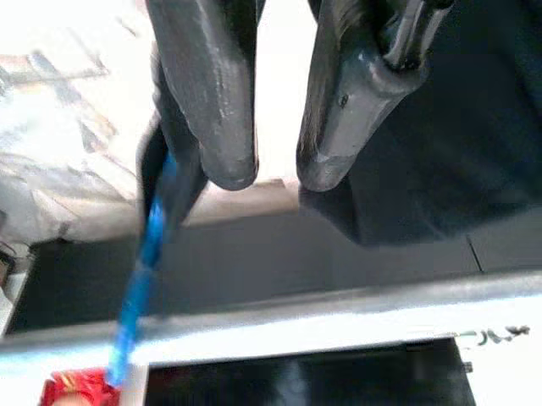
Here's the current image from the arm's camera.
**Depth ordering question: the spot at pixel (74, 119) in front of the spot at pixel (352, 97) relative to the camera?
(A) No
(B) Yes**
(A)

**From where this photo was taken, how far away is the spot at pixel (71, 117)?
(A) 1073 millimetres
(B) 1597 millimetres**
(A)

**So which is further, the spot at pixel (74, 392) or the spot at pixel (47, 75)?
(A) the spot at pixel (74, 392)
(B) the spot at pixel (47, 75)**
(A)

